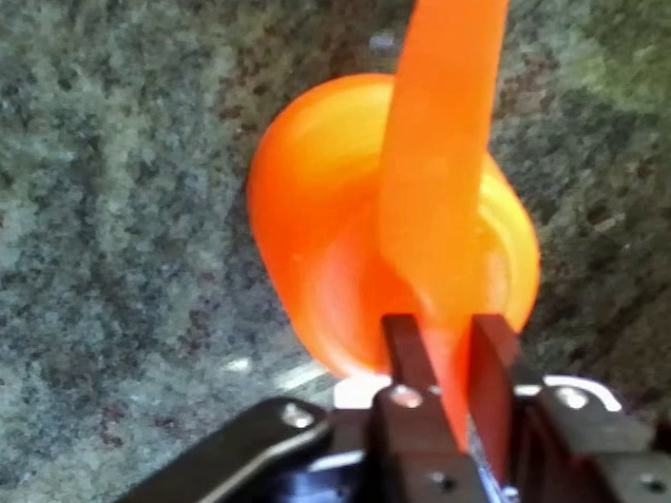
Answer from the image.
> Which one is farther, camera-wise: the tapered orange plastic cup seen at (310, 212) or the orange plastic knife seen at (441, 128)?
That would be the tapered orange plastic cup.
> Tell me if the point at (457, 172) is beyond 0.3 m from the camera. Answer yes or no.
No.
